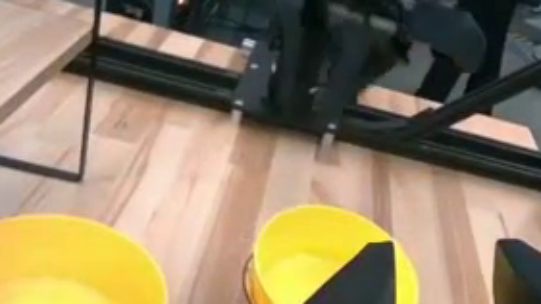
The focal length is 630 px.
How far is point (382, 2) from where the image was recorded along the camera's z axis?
38.9 centimetres

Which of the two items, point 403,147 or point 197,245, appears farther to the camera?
point 403,147

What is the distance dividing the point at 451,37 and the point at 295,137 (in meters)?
0.36

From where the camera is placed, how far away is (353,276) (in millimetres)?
89

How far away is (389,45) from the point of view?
40.2 centimetres

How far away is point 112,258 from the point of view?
424mm

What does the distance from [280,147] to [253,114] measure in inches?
2.10

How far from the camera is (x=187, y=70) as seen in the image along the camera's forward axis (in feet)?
2.58

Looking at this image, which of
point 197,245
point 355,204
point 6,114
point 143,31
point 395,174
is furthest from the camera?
point 143,31

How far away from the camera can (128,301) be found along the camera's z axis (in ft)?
1.37

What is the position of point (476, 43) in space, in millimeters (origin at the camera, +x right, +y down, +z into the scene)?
(131, -70, 382)

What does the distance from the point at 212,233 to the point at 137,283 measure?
147 mm

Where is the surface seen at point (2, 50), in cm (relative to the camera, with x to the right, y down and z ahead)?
(-17.0, -6.5, 44.6)

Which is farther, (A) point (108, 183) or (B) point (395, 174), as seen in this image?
(B) point (395, 174)

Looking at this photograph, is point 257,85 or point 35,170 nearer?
point 35,170

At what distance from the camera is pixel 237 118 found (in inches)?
29.06

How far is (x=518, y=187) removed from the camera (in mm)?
741

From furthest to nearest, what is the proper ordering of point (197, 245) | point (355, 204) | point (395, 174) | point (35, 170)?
point (395, 174)
point (355, 204)
point (35, 170)
point (197, 245)

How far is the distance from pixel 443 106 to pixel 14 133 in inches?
17.54

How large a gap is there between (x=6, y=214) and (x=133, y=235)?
9.5cm

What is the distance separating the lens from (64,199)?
1.846 feet

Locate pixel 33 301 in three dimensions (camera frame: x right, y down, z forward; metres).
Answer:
(-0.143, 0.092, 0.417)

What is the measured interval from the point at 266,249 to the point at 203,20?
2435 mm
